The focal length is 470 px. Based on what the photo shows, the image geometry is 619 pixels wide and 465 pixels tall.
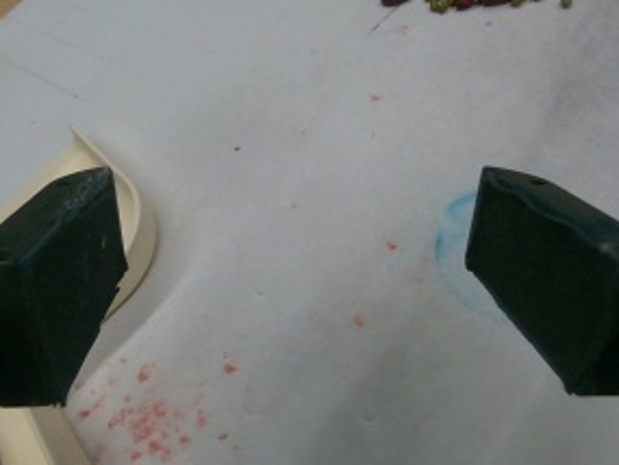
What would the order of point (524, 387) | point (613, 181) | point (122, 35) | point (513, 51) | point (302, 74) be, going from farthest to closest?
point (122, 35) > point (302, 74) > point (513, 51) > point (613, 181) > point (524, 387)

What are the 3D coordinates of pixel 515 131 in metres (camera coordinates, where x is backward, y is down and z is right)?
(-0.177, -0.037, 0.074)

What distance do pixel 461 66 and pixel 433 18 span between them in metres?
0.035

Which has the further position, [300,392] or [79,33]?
[79,33]

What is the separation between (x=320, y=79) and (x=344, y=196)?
0.220 ft

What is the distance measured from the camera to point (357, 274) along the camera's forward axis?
6.39 inches

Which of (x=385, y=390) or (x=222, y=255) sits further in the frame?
(x=222, y=255)

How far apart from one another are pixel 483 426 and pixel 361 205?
81 mm

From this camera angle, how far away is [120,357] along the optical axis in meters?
0.166

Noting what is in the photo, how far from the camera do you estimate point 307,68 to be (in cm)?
22.1

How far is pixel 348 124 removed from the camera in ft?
0.647

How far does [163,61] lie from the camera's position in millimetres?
253

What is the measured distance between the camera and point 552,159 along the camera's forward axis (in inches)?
6.60

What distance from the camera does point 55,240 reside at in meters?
0.068

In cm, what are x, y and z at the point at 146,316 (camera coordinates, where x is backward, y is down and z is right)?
(-17.3, 3.1, -6.1)

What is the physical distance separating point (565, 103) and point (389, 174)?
6.8 centimetres

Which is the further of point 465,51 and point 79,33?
point 79,33

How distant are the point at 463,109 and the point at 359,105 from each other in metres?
0.042

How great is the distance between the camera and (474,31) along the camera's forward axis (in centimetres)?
20.7

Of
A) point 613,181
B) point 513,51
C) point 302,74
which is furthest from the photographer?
point 302,74

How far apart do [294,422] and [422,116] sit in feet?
0.407

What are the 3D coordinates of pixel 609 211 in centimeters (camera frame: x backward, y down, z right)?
(-15.4, -0.7, 9.3)

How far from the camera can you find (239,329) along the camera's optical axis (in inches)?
6.36
